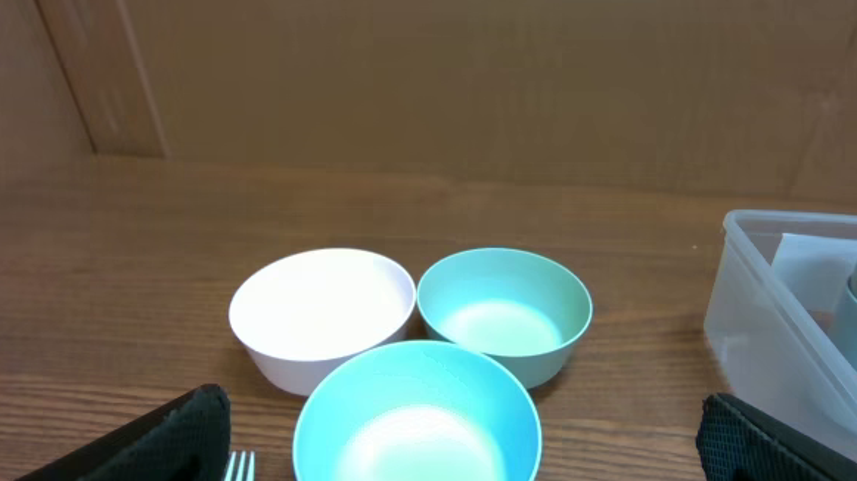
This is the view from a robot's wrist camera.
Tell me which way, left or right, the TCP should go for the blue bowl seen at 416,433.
left
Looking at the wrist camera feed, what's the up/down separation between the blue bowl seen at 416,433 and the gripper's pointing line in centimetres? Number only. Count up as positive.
-15.1
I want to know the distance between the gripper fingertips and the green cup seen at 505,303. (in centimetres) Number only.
29.3
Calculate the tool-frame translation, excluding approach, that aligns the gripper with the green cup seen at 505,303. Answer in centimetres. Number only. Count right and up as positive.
(2.9, -14.3)
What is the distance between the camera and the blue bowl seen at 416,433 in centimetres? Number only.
27.8
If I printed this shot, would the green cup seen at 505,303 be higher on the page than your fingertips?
yes
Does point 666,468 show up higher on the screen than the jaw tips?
no
